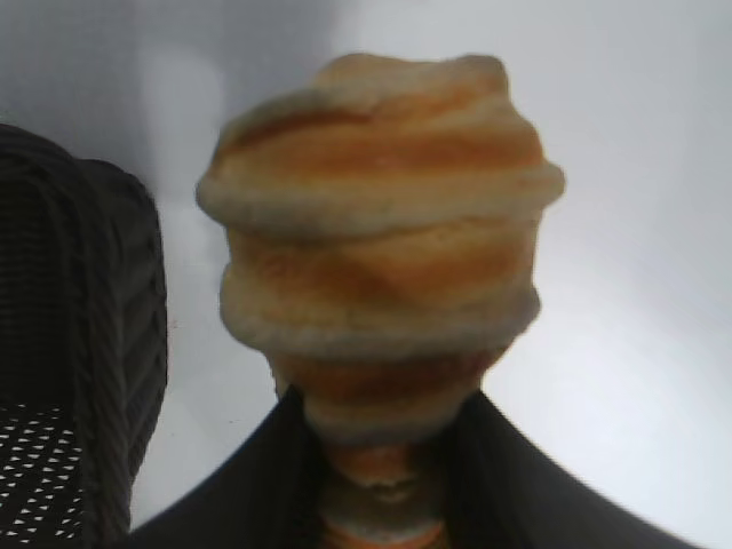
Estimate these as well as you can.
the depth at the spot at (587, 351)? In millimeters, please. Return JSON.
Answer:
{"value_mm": 294}
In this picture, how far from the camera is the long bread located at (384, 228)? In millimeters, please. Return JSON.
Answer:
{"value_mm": 80}
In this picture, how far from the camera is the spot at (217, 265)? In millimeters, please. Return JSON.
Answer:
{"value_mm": 310}
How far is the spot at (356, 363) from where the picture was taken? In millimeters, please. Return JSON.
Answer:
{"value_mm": 82}
